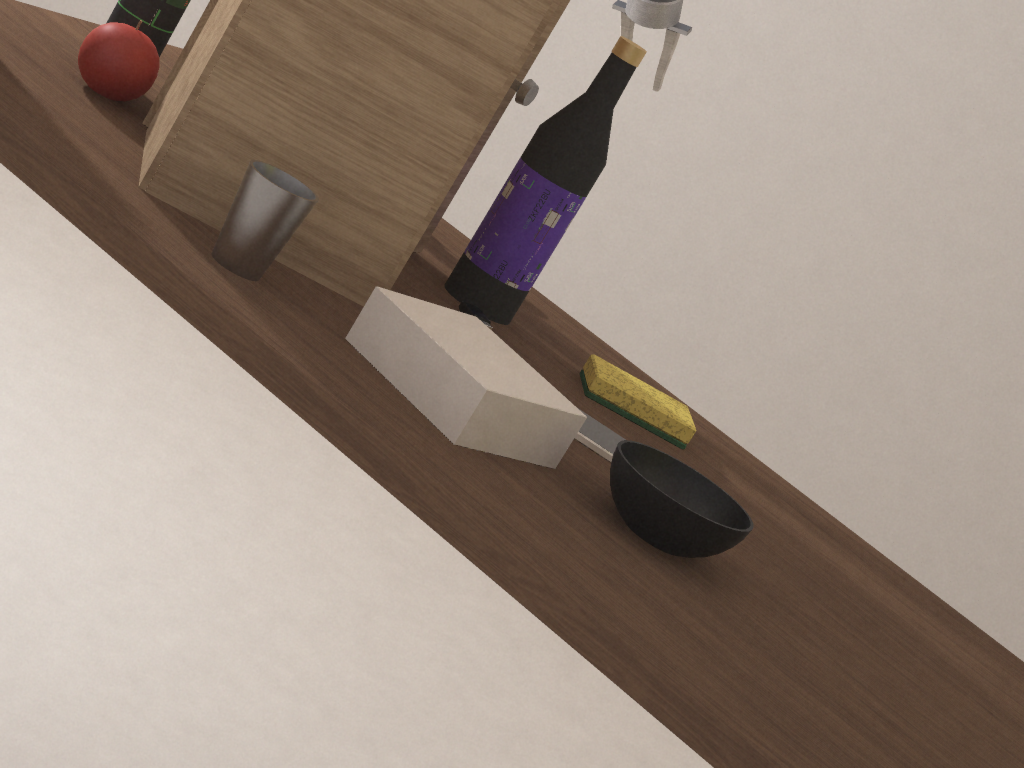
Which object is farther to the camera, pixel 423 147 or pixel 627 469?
pixel 423 147

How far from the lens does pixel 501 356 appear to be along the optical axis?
2069 mm

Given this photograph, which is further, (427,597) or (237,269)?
(427,597)

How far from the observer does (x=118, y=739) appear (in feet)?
10.546

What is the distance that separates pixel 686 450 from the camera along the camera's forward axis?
7.779ft

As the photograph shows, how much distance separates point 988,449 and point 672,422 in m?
2.885

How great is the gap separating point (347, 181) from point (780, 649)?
1.860ft

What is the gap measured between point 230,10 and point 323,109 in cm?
12.3

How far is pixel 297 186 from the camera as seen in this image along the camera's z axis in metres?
2.088

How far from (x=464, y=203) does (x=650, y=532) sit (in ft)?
11.320

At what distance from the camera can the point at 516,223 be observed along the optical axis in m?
2.380

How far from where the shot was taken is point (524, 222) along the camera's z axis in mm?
2378

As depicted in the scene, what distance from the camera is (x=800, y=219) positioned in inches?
204.02

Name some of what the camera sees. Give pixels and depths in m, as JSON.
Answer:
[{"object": "bowl", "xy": [666, 514], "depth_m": 1.973}, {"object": "plug", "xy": [474, 311], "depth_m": 2.361}]

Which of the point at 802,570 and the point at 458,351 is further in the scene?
the point at 802,570

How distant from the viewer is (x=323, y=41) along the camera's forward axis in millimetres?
2108

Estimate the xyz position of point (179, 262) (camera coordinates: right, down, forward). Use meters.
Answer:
(-0.272, -0.099, 2.000)

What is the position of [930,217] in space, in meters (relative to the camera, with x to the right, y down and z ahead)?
(0.873, -0.347, 5.102)
